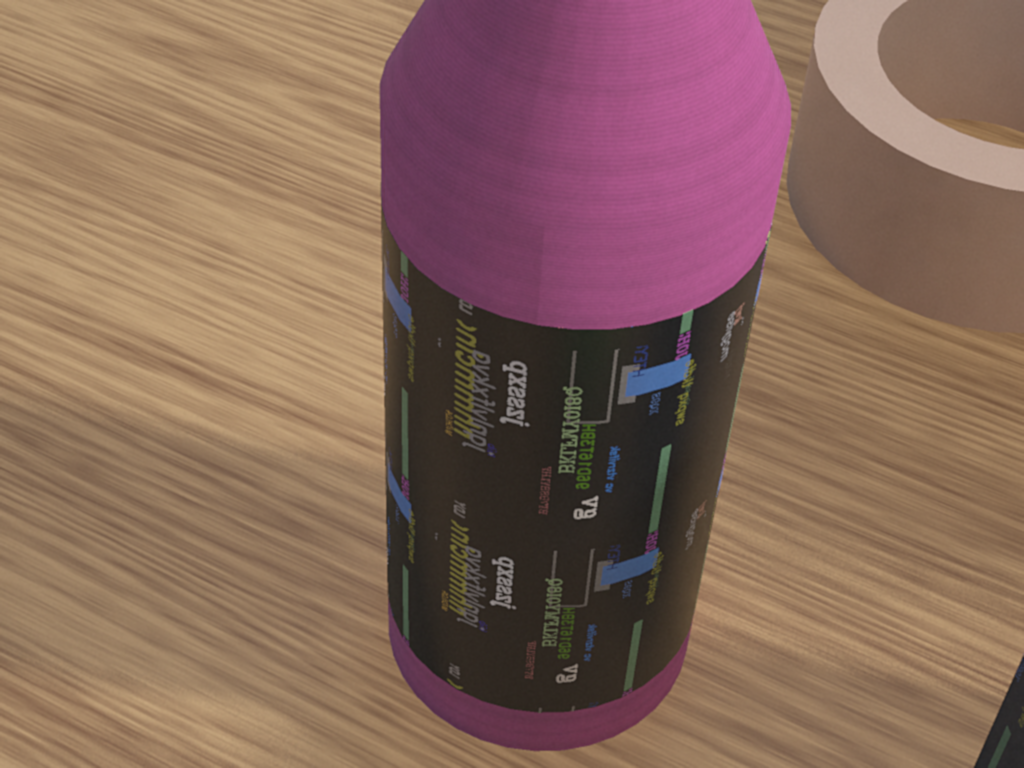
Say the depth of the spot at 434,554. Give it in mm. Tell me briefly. About 334 mm.
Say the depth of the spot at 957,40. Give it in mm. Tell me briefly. About 506 mm.
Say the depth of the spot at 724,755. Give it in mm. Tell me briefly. About 369 mm.
